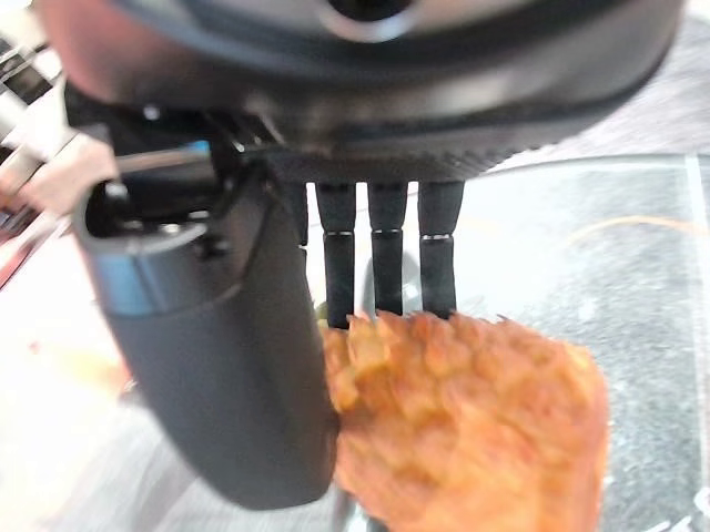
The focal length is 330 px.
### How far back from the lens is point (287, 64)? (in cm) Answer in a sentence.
Point (287, 64) has a depth from the camera of 4.2 cm.

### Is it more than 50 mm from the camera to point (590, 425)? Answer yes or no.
Yes.

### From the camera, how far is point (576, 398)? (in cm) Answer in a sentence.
The range from the camera to point (576, 398) is 8.6 cm.

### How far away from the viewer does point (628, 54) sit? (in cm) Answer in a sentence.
Point (628, 54) appears at a camera distance of 4.6 cm.

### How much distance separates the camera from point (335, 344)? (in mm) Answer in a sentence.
Looking through the camera, point (335, 344) is about 103 mm away.

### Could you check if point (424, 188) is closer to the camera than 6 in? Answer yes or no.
Yes.

